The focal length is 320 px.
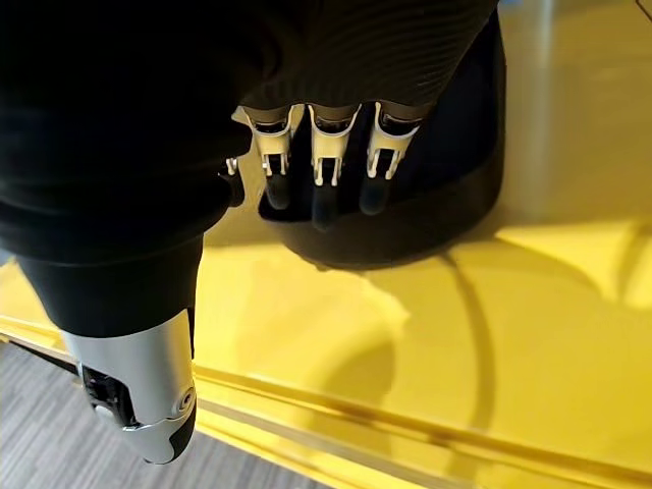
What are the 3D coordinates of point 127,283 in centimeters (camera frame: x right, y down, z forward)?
(-3.4, 0.4, 6.0)

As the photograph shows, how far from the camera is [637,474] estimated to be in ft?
0.321

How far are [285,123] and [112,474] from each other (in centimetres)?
113.4

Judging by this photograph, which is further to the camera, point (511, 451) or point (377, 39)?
point (511, 451)

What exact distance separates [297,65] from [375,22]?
1.6 centimetres

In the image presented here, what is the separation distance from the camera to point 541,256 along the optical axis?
14.9cm

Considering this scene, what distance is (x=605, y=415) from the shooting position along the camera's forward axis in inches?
4.32

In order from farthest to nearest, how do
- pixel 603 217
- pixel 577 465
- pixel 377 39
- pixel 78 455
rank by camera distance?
pixel 78 455 → pixel 603 217 → pixel 577 465 → pixel 377 39

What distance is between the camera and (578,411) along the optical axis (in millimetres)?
114

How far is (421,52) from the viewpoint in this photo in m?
0.069

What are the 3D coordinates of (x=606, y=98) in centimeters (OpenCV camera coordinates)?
(16.6, -9.1, 17.9)

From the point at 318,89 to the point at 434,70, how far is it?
27 mm

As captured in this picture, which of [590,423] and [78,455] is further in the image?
[78,455]

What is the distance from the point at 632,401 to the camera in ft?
0.355

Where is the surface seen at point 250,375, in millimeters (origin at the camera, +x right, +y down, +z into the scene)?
(-35, 66, 184)

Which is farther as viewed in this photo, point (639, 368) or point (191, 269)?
point (639, 368)

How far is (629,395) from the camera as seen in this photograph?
4.32 inches

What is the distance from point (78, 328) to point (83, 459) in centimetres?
122.1

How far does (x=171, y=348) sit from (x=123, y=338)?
0.035 ft

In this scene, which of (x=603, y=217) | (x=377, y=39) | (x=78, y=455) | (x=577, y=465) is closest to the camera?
(x=377, y=39)

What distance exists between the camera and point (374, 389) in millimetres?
149

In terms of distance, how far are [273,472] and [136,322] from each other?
81.4 cm

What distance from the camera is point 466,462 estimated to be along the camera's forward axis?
120mm
